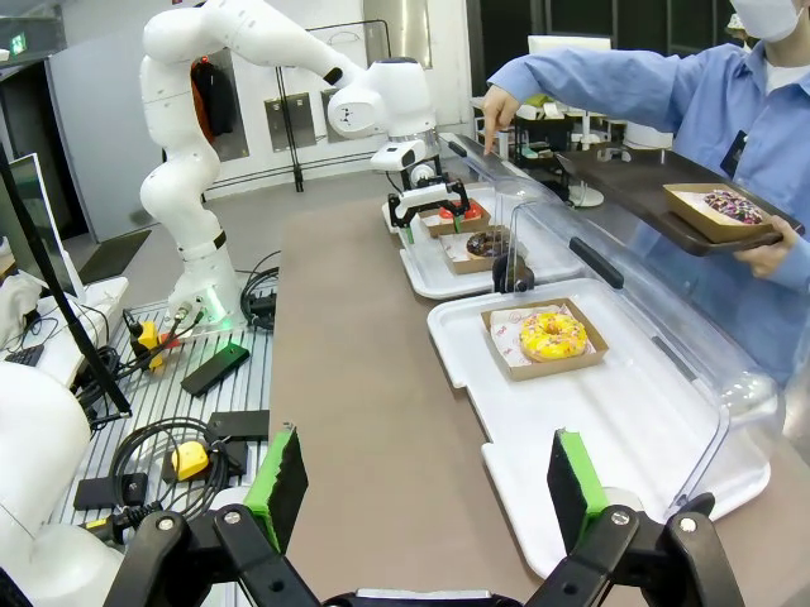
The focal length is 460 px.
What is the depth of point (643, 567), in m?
0.082
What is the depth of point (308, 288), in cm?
84.1
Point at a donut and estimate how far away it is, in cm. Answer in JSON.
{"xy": [552, 335], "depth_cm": 60.2}
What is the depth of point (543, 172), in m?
3.260
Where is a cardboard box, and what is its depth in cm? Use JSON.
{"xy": [538, 369], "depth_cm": 57.1}
